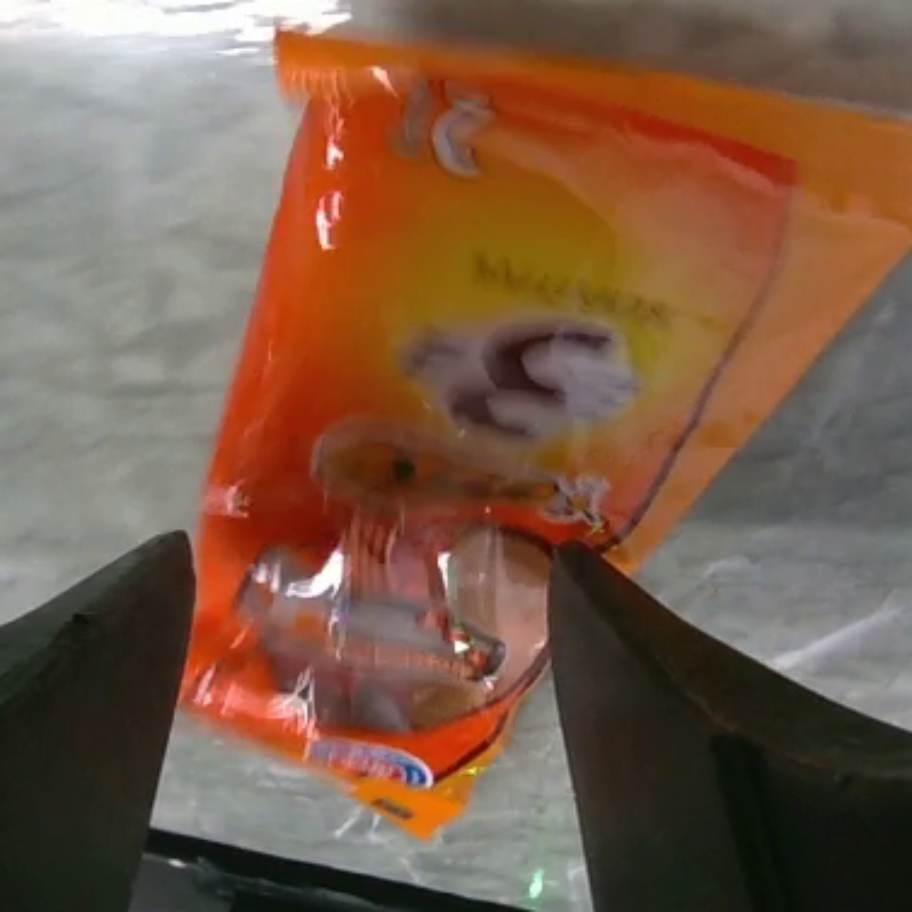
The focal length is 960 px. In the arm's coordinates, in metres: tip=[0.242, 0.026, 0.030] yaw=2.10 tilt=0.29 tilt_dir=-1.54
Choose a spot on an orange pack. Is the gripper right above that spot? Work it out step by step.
Orange pack: at (555, 276)
Spot straight below the gripper: (363, 560)
Offset right in the image ≈ 0.024 m
Offset up in the image ≈ 0.055 m
Image right, in the arm's axes = (cos(yaw), sin(yaw)) = (cos(2.10), sin(2.10)) = (-0.505, 0.863)
Image up, in the arm's axes = (-sin(yaw), cos(yaw)) = (-0.863, -0.505)
Move = offset right × image right + offset up × image up = 0.024 × (-0.505, 0.863) + 0.055 × (-0.863, -0.505) = (-0.060, -0.007) m
New position = tip + move = (0.242, 0.026) + (-0.060, -0.007) = (0.182, 0.019) m
Length of the move = √((-0.060)² + (-0.007)²) = 0.060 m
Lined up (within 0.02 m)? 0.060 ≥ 0.02, so no
